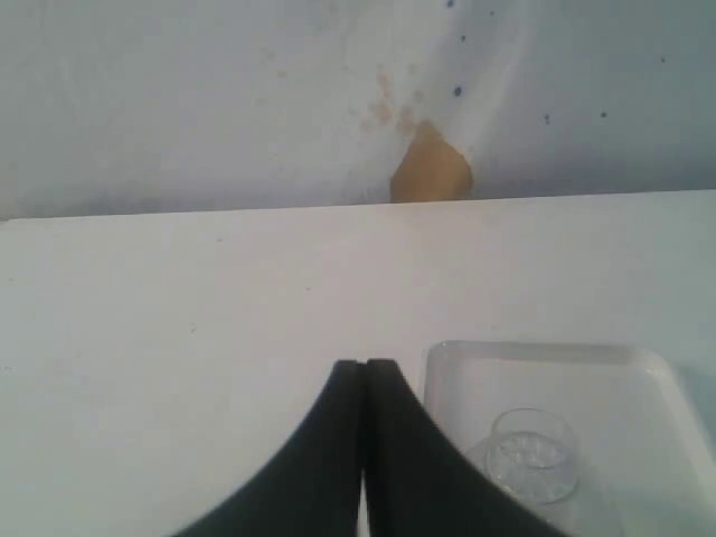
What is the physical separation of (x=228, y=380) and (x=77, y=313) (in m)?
0.194

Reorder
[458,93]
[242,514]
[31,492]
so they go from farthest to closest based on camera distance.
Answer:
[458,93] > [31,492] > [242,514]

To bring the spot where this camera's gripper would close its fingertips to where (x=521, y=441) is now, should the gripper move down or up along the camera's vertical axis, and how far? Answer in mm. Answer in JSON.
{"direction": "down", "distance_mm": 82}

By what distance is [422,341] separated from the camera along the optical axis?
1.452 ft

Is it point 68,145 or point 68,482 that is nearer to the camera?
point 68,482

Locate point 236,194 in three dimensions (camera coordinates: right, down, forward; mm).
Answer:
(-156, -65, 718)

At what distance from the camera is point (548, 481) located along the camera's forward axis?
0.973 ft

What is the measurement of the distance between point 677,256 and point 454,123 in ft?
0.883

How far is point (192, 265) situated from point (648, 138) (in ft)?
1.756

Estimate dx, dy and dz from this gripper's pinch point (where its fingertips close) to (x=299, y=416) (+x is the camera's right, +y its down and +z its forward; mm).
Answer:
(-39, 82, 245)

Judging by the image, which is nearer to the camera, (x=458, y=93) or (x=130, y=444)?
(x=130, y=444)

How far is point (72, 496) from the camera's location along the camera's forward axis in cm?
34.9

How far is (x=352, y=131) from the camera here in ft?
2.170

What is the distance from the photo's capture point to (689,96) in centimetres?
62.1

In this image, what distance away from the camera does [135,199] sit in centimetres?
73.1

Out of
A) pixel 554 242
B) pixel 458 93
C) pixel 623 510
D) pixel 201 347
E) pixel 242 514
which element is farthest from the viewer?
pixel 458 93

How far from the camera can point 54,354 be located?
0.472 metres

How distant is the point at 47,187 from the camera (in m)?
0.727

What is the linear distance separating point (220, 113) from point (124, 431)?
1.286ft

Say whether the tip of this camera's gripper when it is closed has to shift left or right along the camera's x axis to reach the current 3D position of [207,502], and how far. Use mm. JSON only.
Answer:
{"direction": "left", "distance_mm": 86}

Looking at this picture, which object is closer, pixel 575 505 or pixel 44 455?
pixel 575 505

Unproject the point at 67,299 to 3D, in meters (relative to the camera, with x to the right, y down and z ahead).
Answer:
(-0.282, 0.054, 0.544)

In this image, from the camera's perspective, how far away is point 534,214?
2.023 feet

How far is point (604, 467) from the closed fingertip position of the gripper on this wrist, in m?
0.275

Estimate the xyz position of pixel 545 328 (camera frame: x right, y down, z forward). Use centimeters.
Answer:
(15.4, 6.9, 44.9)

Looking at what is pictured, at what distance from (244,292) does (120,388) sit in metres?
0.140

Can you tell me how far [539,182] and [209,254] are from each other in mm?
403
